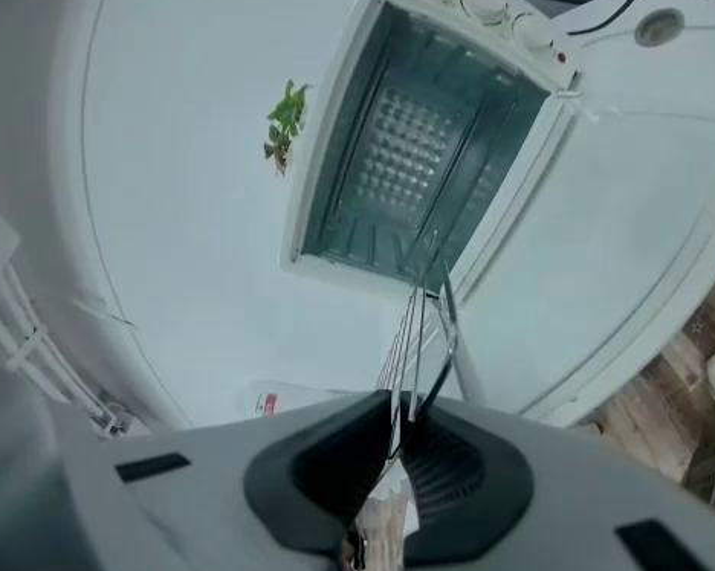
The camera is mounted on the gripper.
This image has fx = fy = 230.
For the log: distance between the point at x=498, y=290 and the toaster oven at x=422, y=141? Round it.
The Euclidean distance from the point at x=498, y=290 to the toaster oven at x=422, y=141 measures 36 cm.
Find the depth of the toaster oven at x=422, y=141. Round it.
The toaster oven at x=422, y=141 appears at a camera distance of 42 cm.
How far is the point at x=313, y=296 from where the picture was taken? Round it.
The distance from the camera to the point at x=313, y=296 is 90 cm.
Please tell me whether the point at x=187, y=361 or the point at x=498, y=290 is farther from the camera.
Measured from the camera, the farther of the point at x=187, y=361 and the point at x=498, y=290 is the point at x=187, y=361.
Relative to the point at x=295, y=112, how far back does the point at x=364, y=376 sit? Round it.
The distance from the camera to the point at x=364, y=376 exceeds that to the point at x=295, y=112 by 92 cm.
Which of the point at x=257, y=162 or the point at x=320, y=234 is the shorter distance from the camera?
When the point at x=257, y=162 and the point at x=320, y=234 are compared by distance to the camera, the closer is the point at x=320, y=234.
